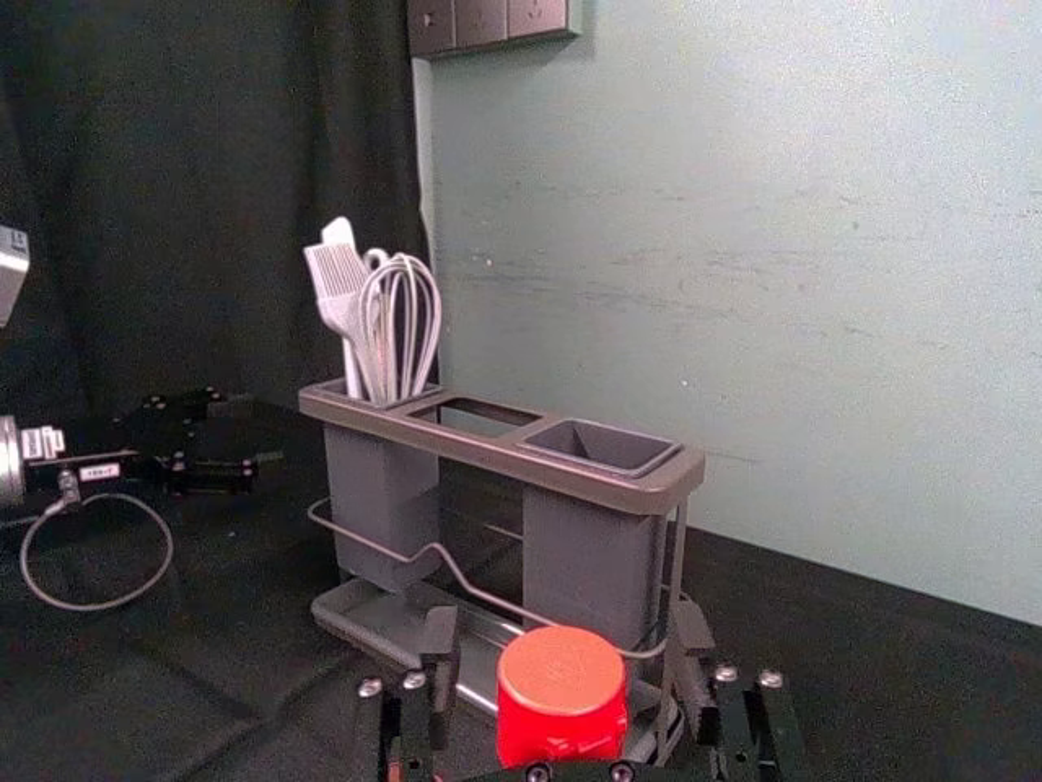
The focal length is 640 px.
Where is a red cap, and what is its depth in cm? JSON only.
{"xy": [562, 693], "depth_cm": 13.5}
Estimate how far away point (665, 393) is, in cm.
87.4
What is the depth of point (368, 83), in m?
0.927
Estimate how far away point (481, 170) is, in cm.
94.7
